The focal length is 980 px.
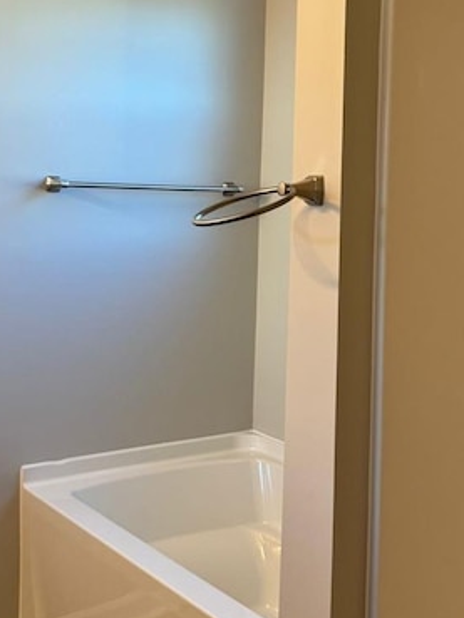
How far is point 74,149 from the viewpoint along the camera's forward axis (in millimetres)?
2809

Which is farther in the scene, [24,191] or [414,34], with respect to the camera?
[24,191]

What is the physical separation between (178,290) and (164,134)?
49 centimetres

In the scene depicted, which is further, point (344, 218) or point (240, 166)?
point (240, 166)

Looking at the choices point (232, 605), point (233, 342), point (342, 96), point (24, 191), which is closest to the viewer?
point (342, 96)

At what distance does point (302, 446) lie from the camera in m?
1.50

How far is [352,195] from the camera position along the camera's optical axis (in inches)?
55.5

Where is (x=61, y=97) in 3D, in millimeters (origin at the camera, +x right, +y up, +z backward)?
(-490, 604, -2768)

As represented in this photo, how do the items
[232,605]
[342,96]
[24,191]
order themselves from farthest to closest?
[24,191] → [232,605] → [342,96]

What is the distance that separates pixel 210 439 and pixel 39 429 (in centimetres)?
59

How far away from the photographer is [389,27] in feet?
4.57

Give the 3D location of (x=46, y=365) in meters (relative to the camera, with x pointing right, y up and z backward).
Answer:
(-0.53, -0.15, -2.85)

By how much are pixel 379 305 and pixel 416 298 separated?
0.06 m

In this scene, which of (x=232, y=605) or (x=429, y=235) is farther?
(x=232, y=605)

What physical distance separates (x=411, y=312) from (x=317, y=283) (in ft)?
0.48

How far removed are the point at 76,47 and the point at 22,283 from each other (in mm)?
691

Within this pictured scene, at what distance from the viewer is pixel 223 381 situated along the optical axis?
10.6 ft

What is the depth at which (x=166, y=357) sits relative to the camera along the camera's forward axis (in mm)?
3082

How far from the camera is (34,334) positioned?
2.81 meters

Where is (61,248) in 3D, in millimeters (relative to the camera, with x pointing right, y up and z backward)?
(-488, 177, -2827)

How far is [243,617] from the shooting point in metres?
1.94

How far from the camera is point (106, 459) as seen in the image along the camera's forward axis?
2.99 m

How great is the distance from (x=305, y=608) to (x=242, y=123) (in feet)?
6.34
